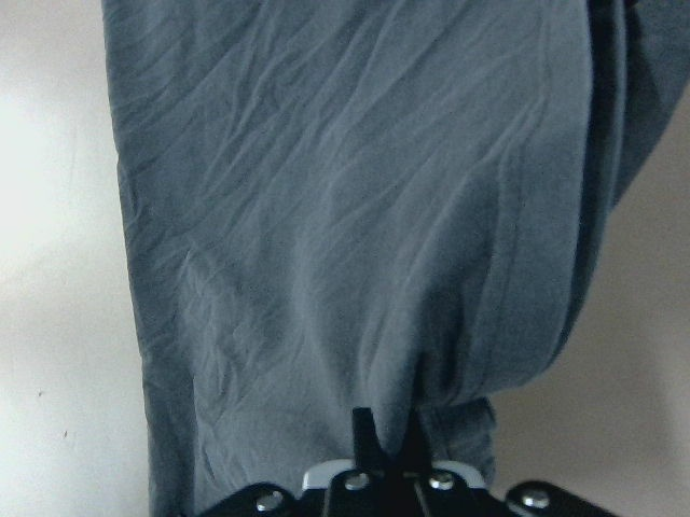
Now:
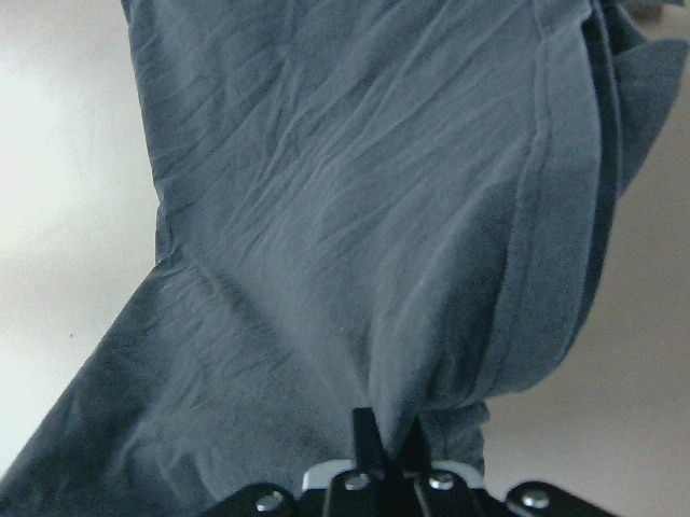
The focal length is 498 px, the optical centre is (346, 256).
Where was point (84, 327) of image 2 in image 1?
[58, 382]
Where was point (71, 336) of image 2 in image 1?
[44, 391]
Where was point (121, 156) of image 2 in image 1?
[104, 186]
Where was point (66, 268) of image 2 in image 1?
[40, 312]
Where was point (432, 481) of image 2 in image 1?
on the gripper
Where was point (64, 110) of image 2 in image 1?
[43, 136]
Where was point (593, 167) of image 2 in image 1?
moved
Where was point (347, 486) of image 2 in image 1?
on the gripper
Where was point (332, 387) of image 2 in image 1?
hidden
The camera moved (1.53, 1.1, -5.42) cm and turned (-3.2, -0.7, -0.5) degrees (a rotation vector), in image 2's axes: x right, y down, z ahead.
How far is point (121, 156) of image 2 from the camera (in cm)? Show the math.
Match in image 1: (104, 186)
Lens distortion: small
Without the rotation = (104, 186) rotated by (3.2, 0.7, 0.5) degrees = (110, 156)
Shift in x = 110 - 121 = -11 px
Pixels from centre = 110 - 346 = -236 px
Depth = (focal length * move right - pixels from centre * move ahead) / shift = (498 * 1.53 - (-236) * (-5.42)) / (-11) = (761.94 - 1279.12) / (-11) = -517.18 / (-11) = 47.0 cm
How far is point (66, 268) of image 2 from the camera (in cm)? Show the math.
Match in image 1: (40, 312)
Lens distortion: small
Without the rotation = (40, 312) rotated by (3.2, 0.7, 0.5) degrees = (49, 281)
Shift in x = 49 - 66 = -17 px
Pixels from centre = 49 - 346 = -297 px
Depth = (focal length * move right - pixels from centre * move ahead) / shift = (498 * 1.53 - (-297) * (-5.42)) / (-17) = (761.94 - 1609.74) / (-17) = -847.8 / (-17) = 49.9 cm
